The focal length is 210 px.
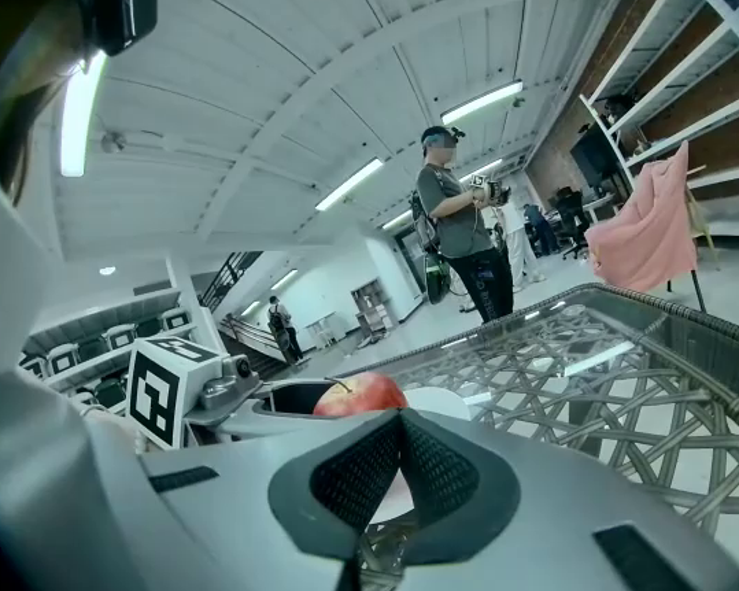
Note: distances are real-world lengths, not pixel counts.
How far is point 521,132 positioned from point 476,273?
495.0 centimetres

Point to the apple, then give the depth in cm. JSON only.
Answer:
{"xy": [358, 396], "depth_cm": 14.8}

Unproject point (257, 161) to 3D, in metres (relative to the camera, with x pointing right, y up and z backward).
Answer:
(-1.263, 1.462, -1.966)

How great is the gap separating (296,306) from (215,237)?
8.860 ft

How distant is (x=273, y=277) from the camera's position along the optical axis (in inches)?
207.54

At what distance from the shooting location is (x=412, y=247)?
210.92 inches

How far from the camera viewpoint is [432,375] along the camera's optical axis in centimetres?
28.4

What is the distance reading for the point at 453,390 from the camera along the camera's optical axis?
22.0 centimetres

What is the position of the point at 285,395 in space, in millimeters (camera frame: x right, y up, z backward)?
(-84, -96, -187)

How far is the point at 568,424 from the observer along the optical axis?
9.1cm

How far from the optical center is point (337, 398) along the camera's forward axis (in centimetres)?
15.2

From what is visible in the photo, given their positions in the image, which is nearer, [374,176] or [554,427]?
[554,427]

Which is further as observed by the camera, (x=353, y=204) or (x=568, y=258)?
(x=353, y=204)

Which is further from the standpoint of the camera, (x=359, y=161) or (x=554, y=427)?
(x=359, y=161)

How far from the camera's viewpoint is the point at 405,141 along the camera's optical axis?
291.9cm

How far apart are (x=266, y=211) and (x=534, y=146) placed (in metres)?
6.227

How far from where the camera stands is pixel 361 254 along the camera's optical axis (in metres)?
4.696

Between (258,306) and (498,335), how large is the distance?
249.54 inches
